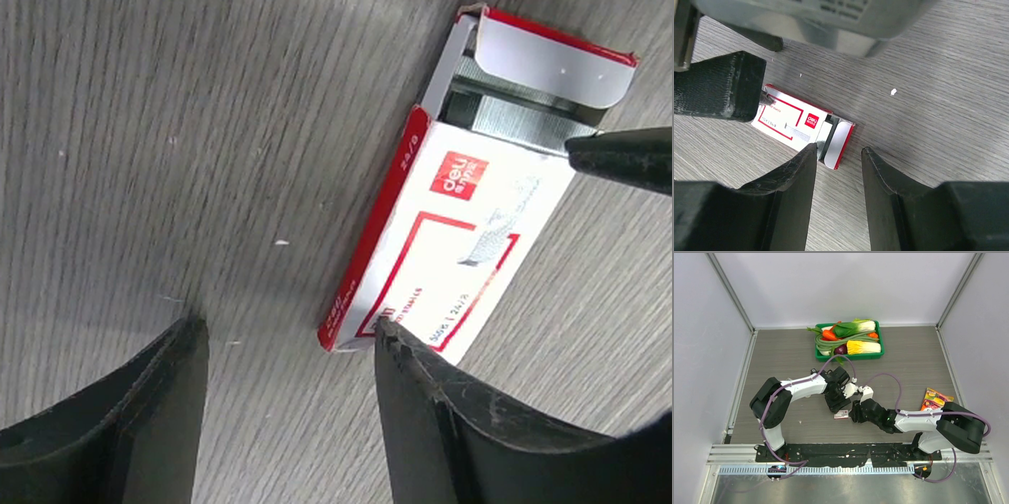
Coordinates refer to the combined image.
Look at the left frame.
### Depth estimate for the point at (345, 461), please. No need to be exact. Spell it out.
nineteen centimetres

### please estimate depth for the flat red-and-white cardboard staple box @ (458, 223)
No need to be exact. Spell it out.
thirteen centimetres

### Compute the depth of the grey wood-grain table @ (56, 130) in camera coordinates. No need to be exact. Spell it out.
eleven centimetres

### How far is the silvery-grey metal staples @ (513, 122) from where the picture was taken? No need to be exact. Spell it out.
twelve centimetres

### Which is nearer to us in this shot, the point at (618, 351) or the point at (418, 332)?
the point at (418, 332)

